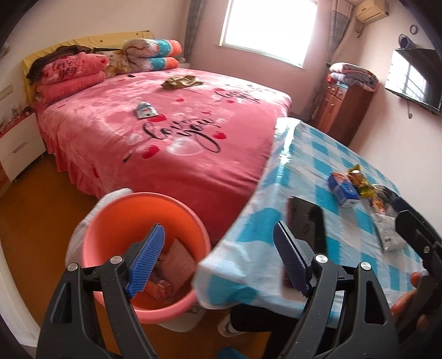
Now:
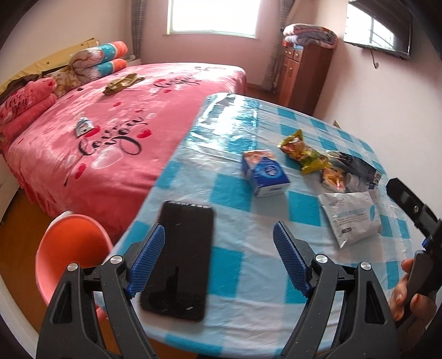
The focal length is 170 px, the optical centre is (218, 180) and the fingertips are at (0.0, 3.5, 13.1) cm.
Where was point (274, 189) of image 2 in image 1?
[351, 202]
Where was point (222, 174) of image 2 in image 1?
[317, 185]
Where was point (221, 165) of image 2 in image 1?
[315, 178]
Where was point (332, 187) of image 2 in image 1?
[378, 210]
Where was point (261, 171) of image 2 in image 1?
[345, 188]
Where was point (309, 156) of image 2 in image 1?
[366, 185]
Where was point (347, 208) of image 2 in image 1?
[388, 225]
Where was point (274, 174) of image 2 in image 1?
[352, 192]
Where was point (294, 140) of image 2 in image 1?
[354, 171]
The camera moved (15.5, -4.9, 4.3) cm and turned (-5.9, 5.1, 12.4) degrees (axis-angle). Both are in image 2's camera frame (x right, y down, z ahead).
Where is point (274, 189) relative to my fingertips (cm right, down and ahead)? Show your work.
Same point in image 1: (351, 202)
Lens distortion: too large to triangulate
Depth ≈ 22.7 cm
Right of the camera ≈ 7.7 cm
Down from the camera ≈ 1.2 cm
From the fingertips = (right, down, depth) - fingertips = (7.7, 1.2, 22.7) - (0.0, 3.5, 13.1) = (7.7, -2.3, 9.6) cm
Would closing now pinch that exact spot? no
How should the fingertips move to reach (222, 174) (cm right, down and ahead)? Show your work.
Same point in image 1: (317, 185)
Lens distortion: too large to triangulate
Depth ≈ 25.7 cm
Right of the camera = (x - centre x) · depth / focal length = (222 - 218) · 25.7 / 170 = 0.6 cm
Down from the camera = (y - centre y) · depth / focal length = (174 - 180) · 25.7 / 170 = -0.9 cm
From the fingertips = (right, down, depth) - fingertips = (0.6, -0.9, 25.7) - (0.0, 3.5, 13.1) = (0.6, -4.4, 12.6) cm
Would closing now pinch that exact spot? no
